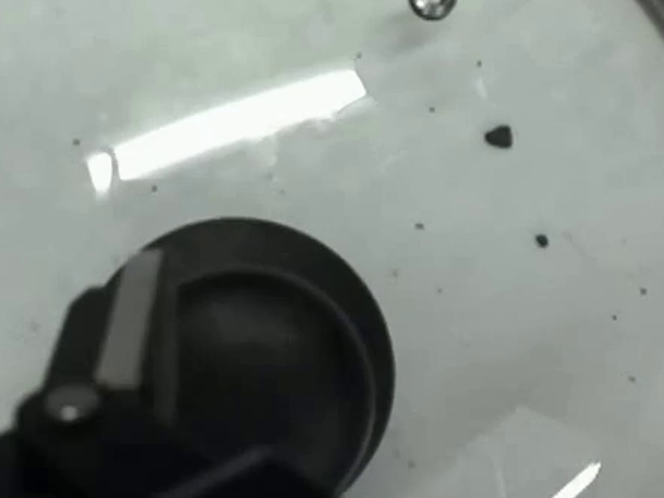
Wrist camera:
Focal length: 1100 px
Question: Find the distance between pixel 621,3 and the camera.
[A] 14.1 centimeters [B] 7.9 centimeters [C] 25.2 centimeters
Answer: C

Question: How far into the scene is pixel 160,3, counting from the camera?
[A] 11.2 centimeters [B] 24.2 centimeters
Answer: B

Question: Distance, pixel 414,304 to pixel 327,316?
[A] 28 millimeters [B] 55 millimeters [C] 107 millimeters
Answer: B

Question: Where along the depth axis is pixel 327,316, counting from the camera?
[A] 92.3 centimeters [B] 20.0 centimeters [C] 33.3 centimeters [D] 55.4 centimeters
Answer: B

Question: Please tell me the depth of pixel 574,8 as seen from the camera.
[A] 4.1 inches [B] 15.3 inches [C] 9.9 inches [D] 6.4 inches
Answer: C

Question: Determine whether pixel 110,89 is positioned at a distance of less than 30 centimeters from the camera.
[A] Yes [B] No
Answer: A

